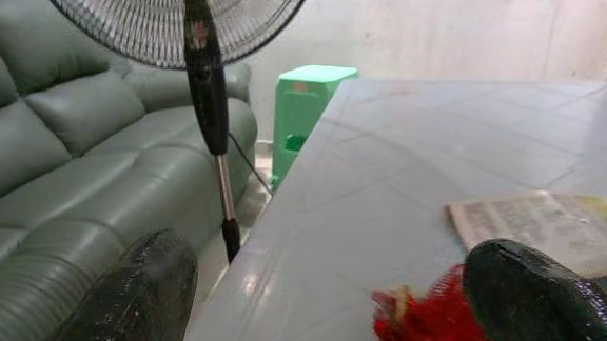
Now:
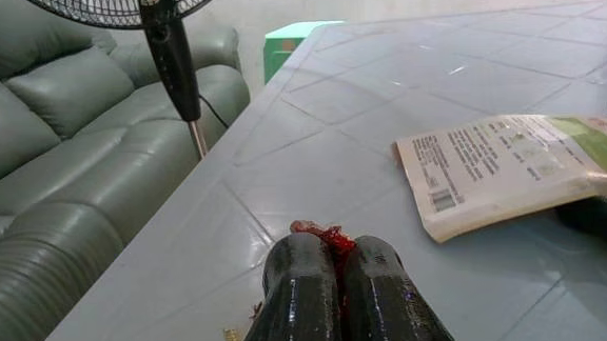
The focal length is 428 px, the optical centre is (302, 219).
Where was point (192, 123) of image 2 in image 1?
[218, 156]
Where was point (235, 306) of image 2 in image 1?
out of view
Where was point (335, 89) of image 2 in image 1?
[376, 146]
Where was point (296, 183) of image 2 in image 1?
[361, 234]
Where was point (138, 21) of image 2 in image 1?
[182, 62]
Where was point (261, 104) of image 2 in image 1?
[312, 154]
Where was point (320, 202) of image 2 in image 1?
[387, 253]
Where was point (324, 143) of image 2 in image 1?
[377, 198]
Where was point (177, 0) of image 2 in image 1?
[222, 47]
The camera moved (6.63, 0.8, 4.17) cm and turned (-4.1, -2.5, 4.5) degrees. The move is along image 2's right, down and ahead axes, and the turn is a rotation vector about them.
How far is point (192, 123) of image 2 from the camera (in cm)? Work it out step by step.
Match in image 1: (218, 156)
Lens distortion: small
Without the rotation = (218, 156) rotated by (4.1, 2.5, -4.5) degrees = (230, 131)
Disparity in x = 230 - 192 = 38 px
Pixels from centre = 230 - 302 = -72 px
Depth = (focal length * move right - pixels from centre * move ahead) / disparity = (428 * 6.63 - (-72) * 4.17) / 38 = (2837.64 - (-300.24)) / 38 = 3137.88 / 38 = 82.6 cm
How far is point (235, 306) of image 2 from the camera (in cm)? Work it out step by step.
Match in image 1: out of view, so can't triangulate
Depth by eye: about 20.3 cm
